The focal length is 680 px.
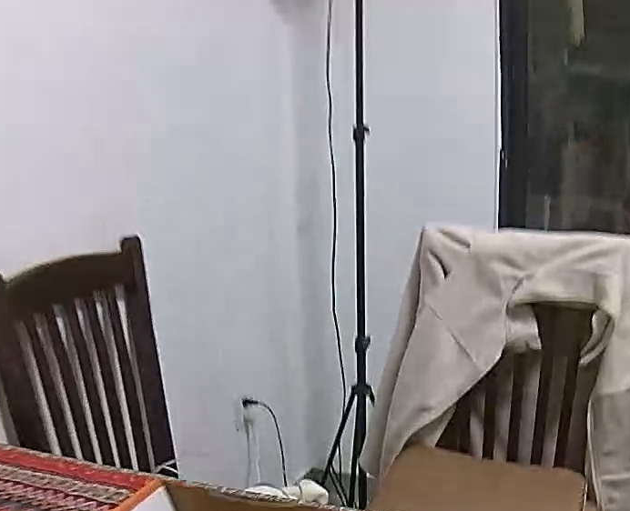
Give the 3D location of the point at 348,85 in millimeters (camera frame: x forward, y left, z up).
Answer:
(1945, -88, 502)

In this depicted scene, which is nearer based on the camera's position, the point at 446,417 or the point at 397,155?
the point at 446,417

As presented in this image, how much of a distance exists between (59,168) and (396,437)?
32.21 inches

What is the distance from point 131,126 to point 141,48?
0.18 m

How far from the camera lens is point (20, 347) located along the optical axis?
1014mm

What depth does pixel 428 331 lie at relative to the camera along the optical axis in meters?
1.26

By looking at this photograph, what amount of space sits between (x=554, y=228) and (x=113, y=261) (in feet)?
4.23

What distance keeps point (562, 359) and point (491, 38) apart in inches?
40.15

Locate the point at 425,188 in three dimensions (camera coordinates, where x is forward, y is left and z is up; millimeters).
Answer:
(1888, -304, 194)

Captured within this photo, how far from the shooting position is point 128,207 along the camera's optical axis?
4.408 feet

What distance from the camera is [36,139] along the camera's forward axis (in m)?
1.11

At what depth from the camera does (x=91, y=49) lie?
4.006 feet

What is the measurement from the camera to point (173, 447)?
4.869ft

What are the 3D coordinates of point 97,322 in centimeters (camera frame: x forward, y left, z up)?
(121.5, 40.3, -11.0)

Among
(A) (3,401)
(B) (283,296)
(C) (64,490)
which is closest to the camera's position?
(C) (64,490)

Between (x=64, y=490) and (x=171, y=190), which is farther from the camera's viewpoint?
(x=171, y=190)

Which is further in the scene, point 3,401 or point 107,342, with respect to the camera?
point 107,342

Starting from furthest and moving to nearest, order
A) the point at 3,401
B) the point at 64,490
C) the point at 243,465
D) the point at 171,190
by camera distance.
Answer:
1. the point at 243,465
2. the point at 171,190
3. the point at 3,401
4. the point at 64,490

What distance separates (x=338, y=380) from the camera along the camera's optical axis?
2073 millimetres

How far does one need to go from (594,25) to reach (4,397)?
1802 mm

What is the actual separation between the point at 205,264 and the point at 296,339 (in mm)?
551

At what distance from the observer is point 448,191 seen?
1875mm

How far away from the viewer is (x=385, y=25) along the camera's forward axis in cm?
186.4
